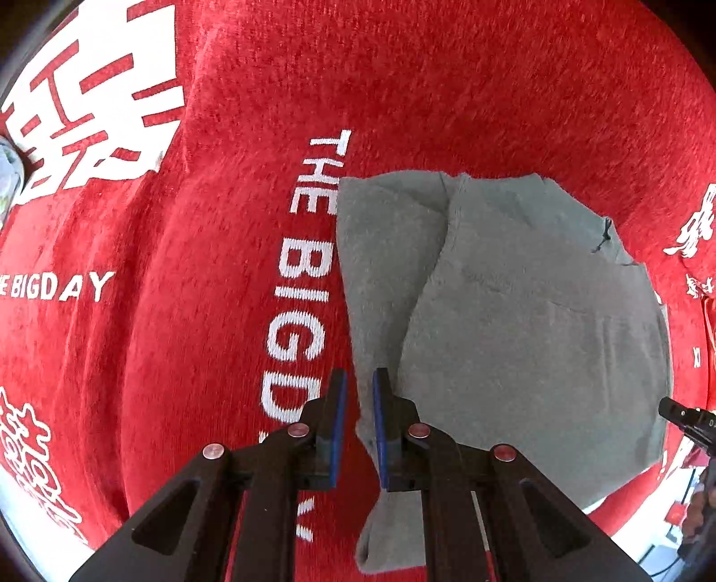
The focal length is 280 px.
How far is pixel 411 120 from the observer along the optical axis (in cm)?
18.1

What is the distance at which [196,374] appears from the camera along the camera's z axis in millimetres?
147

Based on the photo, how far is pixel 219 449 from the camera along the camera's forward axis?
6.6 cm

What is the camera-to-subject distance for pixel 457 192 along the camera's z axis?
0.618 ft

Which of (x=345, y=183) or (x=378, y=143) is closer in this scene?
(x=345, y=183)

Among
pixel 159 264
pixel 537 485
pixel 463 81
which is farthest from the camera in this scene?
pixel 159 264

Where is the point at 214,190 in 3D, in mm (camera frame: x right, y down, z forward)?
(-121, -95, 193)

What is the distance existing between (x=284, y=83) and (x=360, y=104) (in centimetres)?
6.2

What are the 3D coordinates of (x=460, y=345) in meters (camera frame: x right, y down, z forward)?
(0.058, 0.023, 0.150)

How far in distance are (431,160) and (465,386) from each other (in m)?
0.18

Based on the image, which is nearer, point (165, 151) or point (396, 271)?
point (396, 271)

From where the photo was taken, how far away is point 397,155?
205mm

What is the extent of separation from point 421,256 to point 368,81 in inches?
5.35

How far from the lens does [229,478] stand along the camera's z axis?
0.06 metres

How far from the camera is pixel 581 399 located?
16.2 cm

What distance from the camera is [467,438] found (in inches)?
5.38

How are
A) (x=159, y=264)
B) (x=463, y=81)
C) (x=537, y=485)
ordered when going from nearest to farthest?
(x=537, y=485) → (x=463, y=81) → (x=159, y=264)

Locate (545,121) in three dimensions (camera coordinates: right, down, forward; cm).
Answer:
(14.9, -14.6, 14.7)

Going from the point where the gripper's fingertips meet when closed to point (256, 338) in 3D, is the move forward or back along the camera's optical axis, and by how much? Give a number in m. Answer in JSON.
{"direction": "forward", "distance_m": 0.024}

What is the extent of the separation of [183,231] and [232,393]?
13.4 centimetres

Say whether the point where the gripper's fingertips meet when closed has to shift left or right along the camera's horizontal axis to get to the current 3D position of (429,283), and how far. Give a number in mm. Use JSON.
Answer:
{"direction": "right", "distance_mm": 41}

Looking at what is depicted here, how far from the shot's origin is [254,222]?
18.0cm

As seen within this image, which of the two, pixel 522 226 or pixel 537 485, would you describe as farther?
pixel 522 226

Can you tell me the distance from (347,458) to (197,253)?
0.556ft

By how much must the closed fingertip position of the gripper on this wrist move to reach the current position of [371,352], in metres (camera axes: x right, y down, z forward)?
(0.006, -0.011, 0.011)

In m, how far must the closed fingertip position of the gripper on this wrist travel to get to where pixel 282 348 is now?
0.05

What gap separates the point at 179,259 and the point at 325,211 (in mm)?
116
